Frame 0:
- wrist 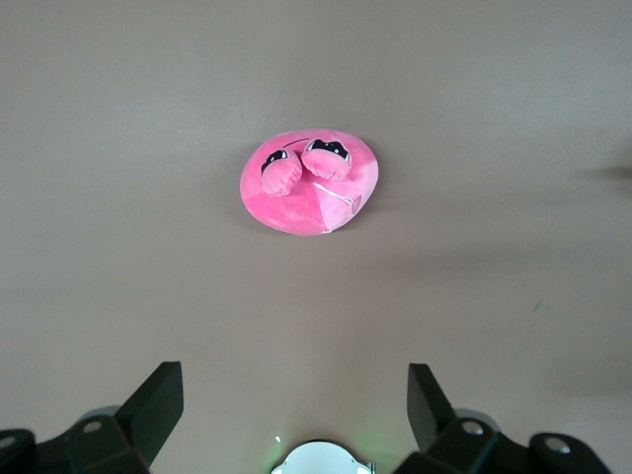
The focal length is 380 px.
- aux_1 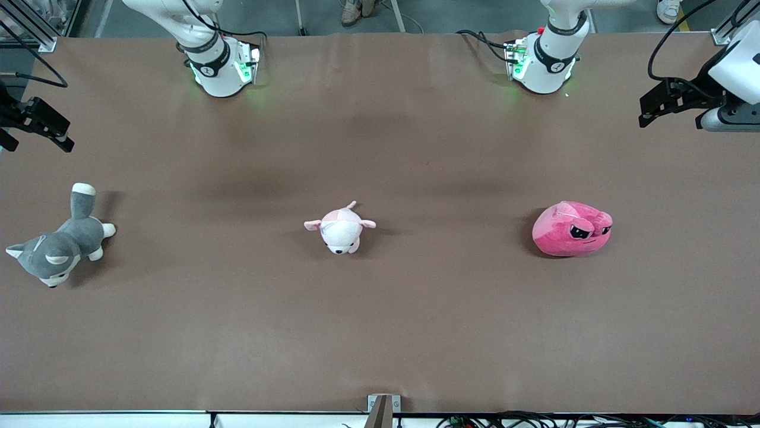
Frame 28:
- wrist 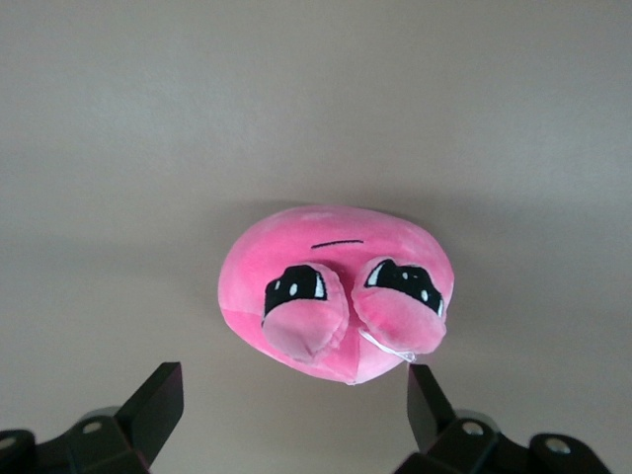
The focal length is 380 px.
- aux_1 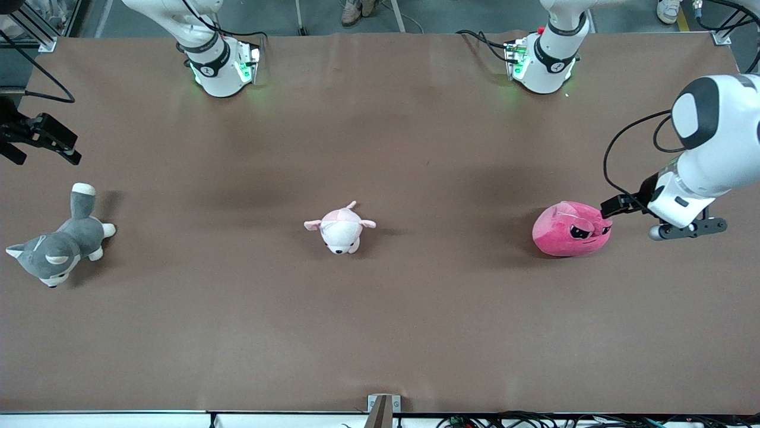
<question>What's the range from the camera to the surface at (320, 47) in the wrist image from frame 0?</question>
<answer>565 millimetres</answer>
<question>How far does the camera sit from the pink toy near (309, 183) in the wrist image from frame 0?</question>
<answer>467 millimetres</answer>
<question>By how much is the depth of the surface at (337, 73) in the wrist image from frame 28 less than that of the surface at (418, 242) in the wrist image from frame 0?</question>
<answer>274 millimetres</answer>
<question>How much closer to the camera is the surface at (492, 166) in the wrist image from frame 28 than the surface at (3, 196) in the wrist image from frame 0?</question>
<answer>264 millimetres</answer>
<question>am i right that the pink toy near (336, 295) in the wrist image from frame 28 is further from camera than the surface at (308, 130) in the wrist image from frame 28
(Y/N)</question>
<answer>N</answer>
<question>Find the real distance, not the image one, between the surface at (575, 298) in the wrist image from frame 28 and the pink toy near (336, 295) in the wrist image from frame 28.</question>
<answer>314 millimetres</answer>
